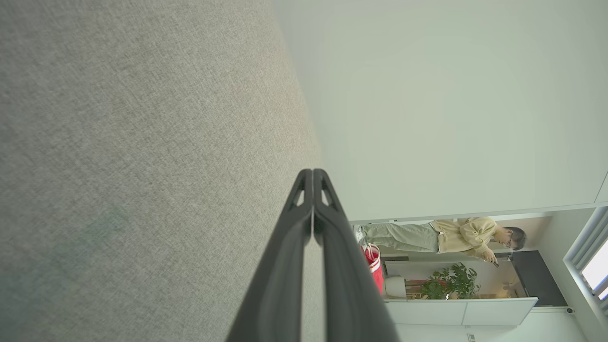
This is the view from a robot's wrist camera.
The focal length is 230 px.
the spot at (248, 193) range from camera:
0.202 meters
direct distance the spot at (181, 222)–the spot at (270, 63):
0.212 meters
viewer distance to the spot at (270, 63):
0.280 meters
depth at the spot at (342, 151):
0.811 meters
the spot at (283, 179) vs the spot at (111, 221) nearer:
the spot at (111, 221)
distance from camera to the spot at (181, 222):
0.146 meters
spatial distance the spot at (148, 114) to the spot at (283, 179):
0.157 meters
